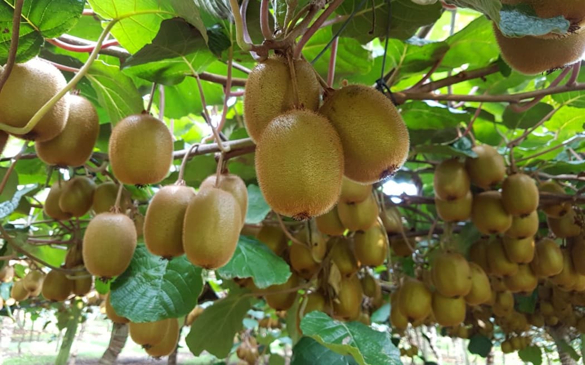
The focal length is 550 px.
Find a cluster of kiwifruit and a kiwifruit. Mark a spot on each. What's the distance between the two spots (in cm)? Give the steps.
Cluster of kiwifruit: pixel (317, 136), depth ~ 32.6 cm
Kiwifruit: pixel (295, 168), depth ~ 32.1 cm
Offset in the image plane ~ 2.3 cm
Depth offset = 32.6 - 32.1 = 0.5 cm
Total distance = sqrt(offset in the image plane**2 + depth offset**2) = sqrt(2.3**2 + 0.5**2) = 2.4 cm
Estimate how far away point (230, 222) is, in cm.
46.7
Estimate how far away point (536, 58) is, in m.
0.34
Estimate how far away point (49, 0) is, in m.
0.42
